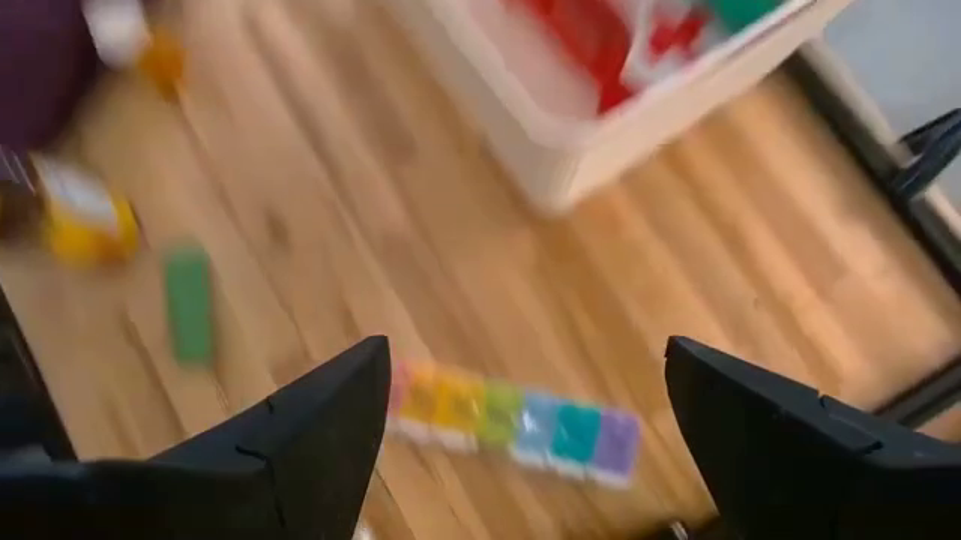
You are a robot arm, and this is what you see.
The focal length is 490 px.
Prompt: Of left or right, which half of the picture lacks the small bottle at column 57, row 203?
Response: right

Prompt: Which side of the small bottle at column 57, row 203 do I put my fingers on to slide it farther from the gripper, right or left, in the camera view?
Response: right

